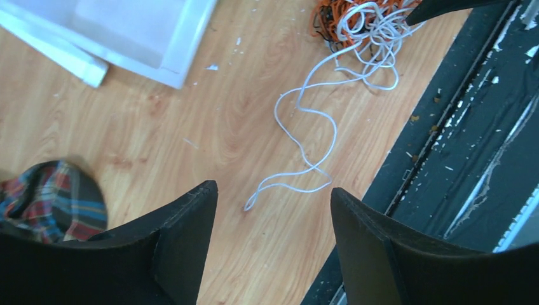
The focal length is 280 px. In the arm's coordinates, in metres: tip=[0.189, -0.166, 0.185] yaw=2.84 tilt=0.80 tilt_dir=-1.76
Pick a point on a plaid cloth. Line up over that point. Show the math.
Plaid cloth: pixel (53, 211)
Going straight down, the gripper lands at: (292, 160)
Error right in the image ≈ -0.290 m
Error up in the image ≈ -0.069 m
Image right, in the arm's axes = (cos(yaw), sin(yaw)) = (cos(2.84), sin(2.84)) = (-0.955, 0.297)
Image up, in the arm's axes = (-sin(yaw), cos(yaw)) = (-0.297, -0.955)
Move = error right × image right + error up × image up = -0.290 × (-0.955, 0.297) + (-0.069) × (-0.297, -0.955) = (0.297, -0.020) m
Goal = tip + move = (0.189, -0.166) + (0.297, -0.020) = (0.486, -0.186) m
Distance to move = √(0.297² + (-0.020)²) = 0.298 m
Lined up already (within 0.02 m)? 0.298 ≥ 0.02, so no
